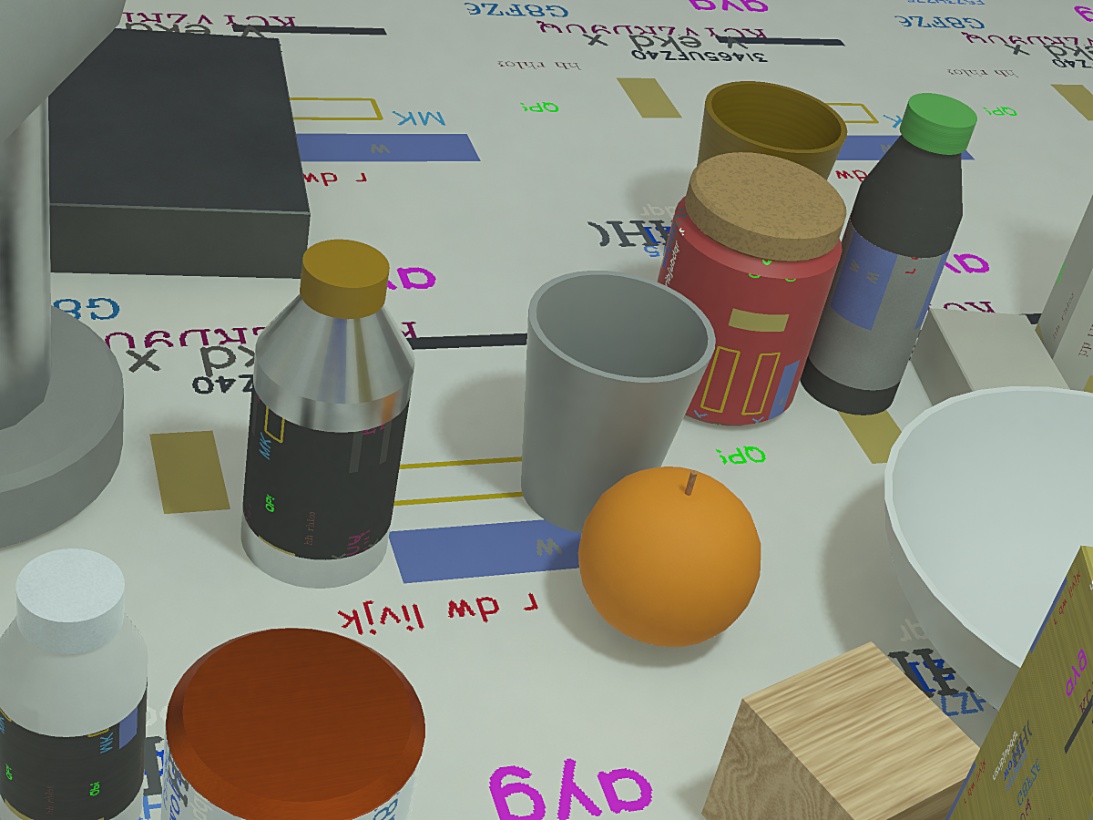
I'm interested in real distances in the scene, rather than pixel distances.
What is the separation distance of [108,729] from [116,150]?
37.0 cm

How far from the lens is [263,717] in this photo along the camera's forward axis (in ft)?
1.38

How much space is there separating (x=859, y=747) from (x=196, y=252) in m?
0.40

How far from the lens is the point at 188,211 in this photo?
0.76 metres

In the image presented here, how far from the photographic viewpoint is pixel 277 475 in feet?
1.98

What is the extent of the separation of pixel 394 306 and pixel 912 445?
0.837 feet

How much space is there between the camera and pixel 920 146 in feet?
2.32

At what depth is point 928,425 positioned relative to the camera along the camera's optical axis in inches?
26.73

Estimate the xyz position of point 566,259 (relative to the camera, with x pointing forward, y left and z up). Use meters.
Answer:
(0.845, -0.010, 0.076)

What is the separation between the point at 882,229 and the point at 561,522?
19.2 cm

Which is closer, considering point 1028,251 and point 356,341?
point 356,341

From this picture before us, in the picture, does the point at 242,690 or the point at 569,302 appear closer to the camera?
the point at 242,690

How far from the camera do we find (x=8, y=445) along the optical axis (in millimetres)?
613

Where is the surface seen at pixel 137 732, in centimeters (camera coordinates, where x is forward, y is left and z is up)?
(50.6, 12.4, -9.8)

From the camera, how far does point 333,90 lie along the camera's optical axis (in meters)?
0.94

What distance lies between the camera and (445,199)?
870 millimetres

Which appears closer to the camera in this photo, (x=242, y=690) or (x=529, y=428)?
(x=242, y=690)
